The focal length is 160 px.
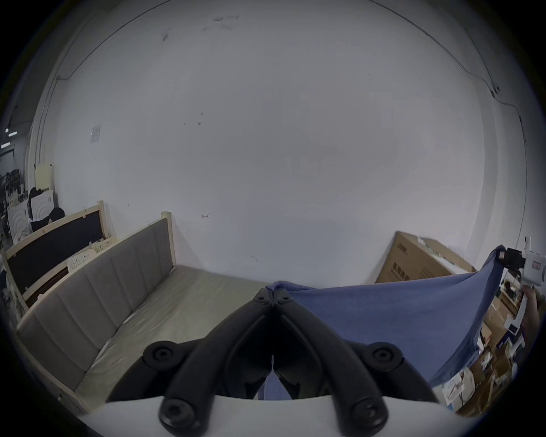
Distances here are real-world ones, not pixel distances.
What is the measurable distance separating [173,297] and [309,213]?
2.999 ft

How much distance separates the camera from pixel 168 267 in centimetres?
91.6

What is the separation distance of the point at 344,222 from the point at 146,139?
55.11 inches

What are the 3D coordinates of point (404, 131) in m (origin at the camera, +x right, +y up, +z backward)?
(0.816, 0.551, -0.686)

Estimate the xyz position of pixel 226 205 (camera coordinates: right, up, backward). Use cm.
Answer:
(-26.9, 7.8, -89.9)

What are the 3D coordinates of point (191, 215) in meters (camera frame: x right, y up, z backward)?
(-0.512, 0.021, -0.928)

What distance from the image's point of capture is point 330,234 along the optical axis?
3.012 feet

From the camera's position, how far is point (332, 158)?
0.789 metres

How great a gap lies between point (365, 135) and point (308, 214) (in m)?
0.568

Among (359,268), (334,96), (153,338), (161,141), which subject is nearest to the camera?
(153,338)

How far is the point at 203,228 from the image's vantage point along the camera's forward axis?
0.950 meters

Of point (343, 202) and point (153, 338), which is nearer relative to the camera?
point (153, 338)

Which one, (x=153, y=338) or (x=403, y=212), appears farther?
(x=403, y=212)

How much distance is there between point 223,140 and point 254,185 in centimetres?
30.7

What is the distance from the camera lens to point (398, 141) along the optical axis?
0.714 meters

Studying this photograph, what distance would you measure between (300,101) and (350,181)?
1.707ft

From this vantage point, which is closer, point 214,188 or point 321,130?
point 321,130

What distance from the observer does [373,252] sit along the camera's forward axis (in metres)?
0.943

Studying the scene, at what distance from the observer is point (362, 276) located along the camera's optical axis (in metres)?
1.005

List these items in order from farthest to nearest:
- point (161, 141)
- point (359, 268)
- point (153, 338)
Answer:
point (359, 268), point (161, 141), point (153, 338)

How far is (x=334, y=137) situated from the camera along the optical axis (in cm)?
75.2

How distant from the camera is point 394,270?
0.845 m

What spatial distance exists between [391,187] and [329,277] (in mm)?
709
